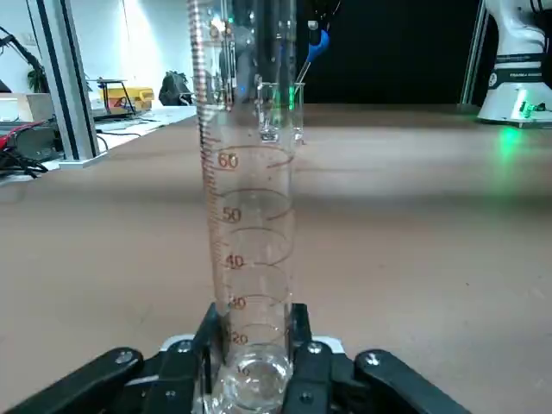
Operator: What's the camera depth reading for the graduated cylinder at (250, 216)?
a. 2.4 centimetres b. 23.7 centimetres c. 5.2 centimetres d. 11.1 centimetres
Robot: d
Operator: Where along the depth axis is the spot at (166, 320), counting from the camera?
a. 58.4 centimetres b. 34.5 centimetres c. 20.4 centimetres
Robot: c
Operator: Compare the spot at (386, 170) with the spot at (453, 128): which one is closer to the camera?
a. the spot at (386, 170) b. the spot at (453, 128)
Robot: a
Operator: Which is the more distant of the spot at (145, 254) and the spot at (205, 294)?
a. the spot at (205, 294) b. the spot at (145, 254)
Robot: b
